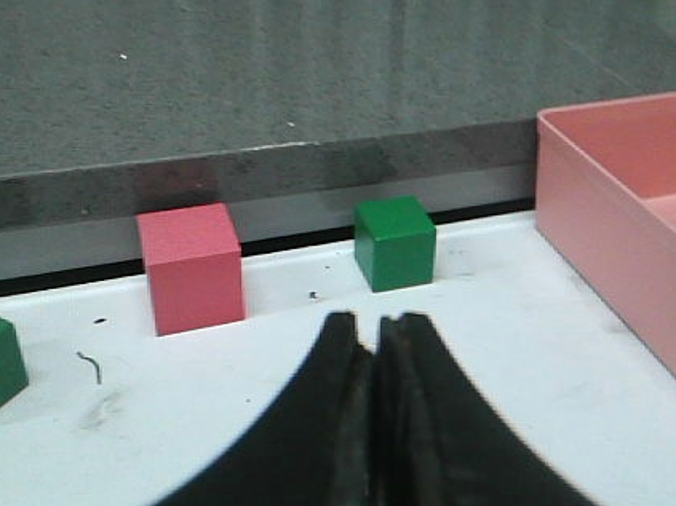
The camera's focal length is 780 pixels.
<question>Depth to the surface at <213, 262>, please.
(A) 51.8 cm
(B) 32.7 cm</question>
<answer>(A)</answer>
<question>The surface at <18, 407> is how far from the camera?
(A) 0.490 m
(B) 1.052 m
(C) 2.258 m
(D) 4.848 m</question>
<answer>(A)</answer>
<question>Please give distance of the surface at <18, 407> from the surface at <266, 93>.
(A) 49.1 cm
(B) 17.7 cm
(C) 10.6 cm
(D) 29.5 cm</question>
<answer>(D)</answer>
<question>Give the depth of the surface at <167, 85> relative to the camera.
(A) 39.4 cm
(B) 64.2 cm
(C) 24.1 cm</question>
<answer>(B)</answer>
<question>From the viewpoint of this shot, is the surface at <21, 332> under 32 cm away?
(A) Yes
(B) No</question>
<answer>(B)</answer>
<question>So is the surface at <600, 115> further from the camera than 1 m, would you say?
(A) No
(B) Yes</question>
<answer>(A)</answer>
